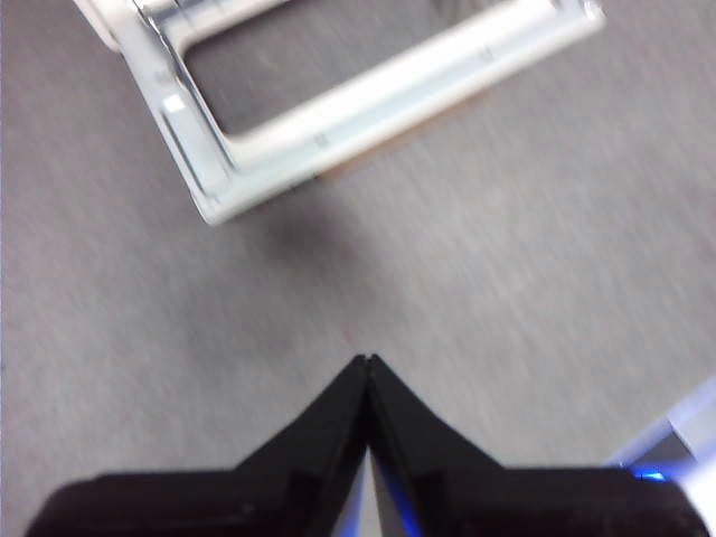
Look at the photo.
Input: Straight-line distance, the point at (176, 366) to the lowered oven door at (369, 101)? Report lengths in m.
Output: ~0.211 meters
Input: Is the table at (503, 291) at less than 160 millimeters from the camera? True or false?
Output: False
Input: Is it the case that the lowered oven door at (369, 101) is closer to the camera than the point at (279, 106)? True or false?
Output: True
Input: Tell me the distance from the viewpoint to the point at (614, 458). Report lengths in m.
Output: ~0.301 meters
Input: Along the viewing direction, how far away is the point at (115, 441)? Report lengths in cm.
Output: ~31.6 centimeters
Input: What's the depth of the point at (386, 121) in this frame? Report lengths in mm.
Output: ~321 millimeters
